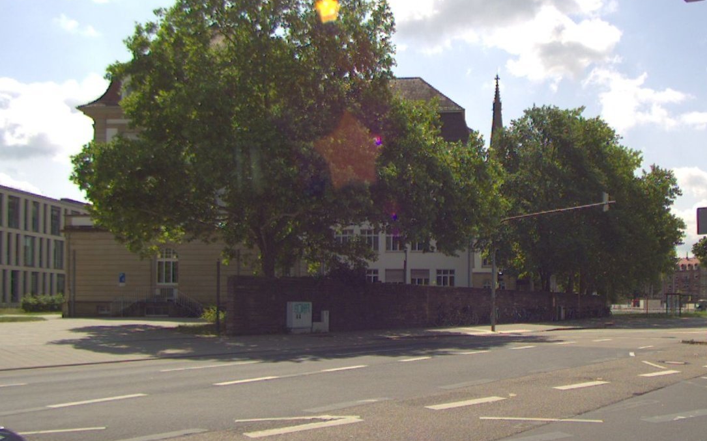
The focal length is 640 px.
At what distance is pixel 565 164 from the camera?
2158 inches

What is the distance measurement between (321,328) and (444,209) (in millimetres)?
7904

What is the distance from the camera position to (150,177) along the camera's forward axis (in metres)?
31.8

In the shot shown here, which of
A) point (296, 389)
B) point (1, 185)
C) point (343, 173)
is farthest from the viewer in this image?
point (1, 185)

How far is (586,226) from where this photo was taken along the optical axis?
4673 centimetres

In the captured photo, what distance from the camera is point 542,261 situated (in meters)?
51.0

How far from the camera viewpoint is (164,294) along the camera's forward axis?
4362 cm

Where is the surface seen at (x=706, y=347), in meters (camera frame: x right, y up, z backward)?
(7.00, -2.38, -12.02)

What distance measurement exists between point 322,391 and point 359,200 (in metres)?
14.3

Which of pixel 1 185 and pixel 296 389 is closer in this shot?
pixel 296 389

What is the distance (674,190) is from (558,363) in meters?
49.3

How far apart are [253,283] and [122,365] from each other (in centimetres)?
1173

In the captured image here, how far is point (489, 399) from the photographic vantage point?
28.2 feet

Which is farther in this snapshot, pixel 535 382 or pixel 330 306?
pixel 330 306

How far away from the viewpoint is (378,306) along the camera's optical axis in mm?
32718

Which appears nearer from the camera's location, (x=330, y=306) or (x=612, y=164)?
(x=330, y=306)

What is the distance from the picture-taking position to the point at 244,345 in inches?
815

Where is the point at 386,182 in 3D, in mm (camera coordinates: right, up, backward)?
(1359, 1457, -25919)

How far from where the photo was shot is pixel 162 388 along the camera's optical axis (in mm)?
10448

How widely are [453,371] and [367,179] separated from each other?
13713 millimetres

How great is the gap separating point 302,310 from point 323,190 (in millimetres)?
6696

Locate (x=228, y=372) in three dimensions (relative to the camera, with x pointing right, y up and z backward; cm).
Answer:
(-249, -293, -1285)

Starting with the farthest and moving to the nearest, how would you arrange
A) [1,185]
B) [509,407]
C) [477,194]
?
1. [1,185]
2. [477,194]
3. [509,407]
